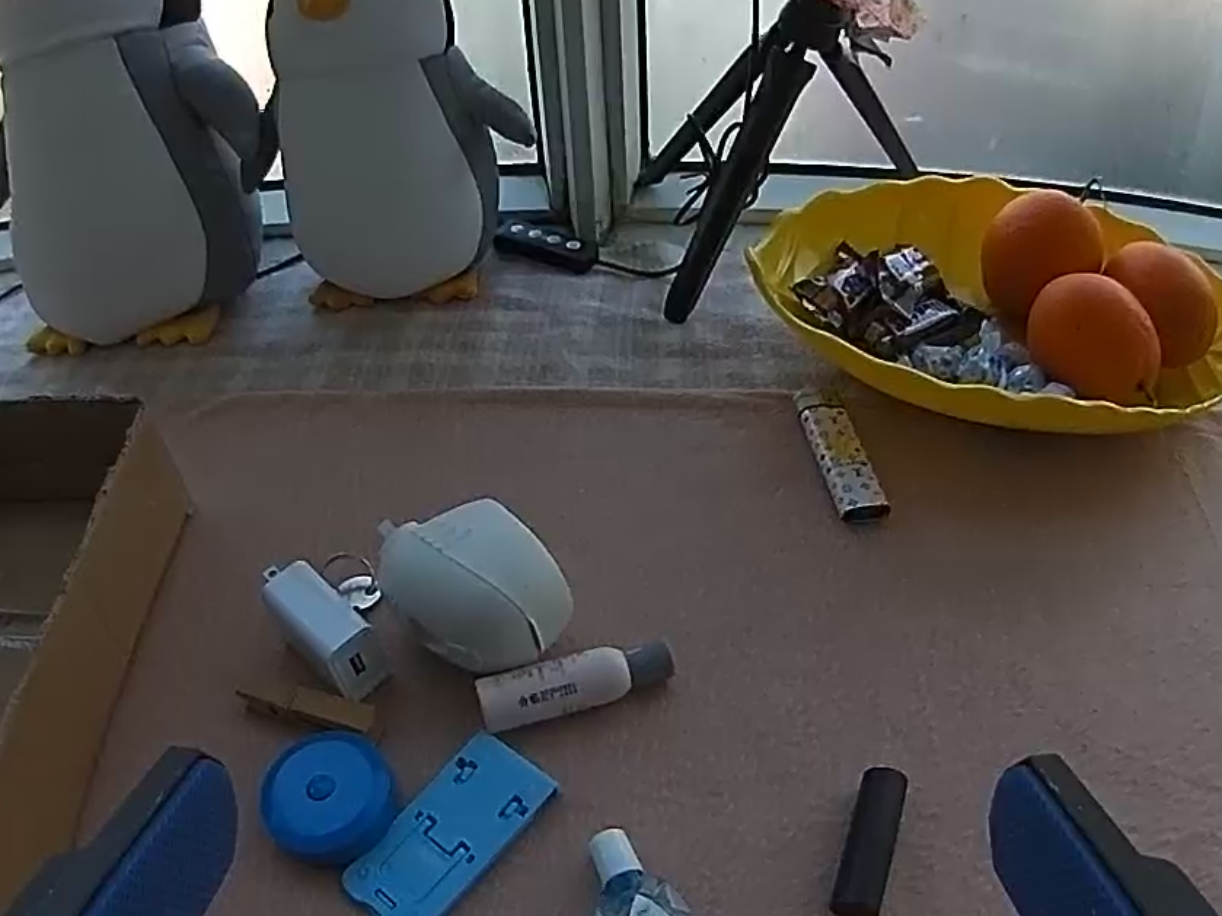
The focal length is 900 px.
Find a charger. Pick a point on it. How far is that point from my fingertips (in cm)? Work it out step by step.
Where the fingertips would meet: pixel (617, 748), depth ≈ 12.9 cm
Charger: pixel (318, 619), depth ≈ 31.7 cm
Ahead = object depth - fingertip depth = 31.7 - 12.9 = 18.8 cm
Right of the fingertips ≈ -10.8 cm
Down from the fingertips ≈ 0.7 cm
Distance = sqrt(ahead^2 + right^2 + down^2) = sqrt(18.8^2 + (-10.8)^2 + 0.7^2) = 21.7 cm
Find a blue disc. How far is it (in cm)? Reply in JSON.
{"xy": [326, 797], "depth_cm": 28.7}
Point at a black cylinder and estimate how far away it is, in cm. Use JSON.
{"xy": [861, 883], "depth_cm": 26.0}
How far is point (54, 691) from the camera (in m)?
0.281
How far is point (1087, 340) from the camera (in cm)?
38.9
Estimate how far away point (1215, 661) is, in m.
0.317
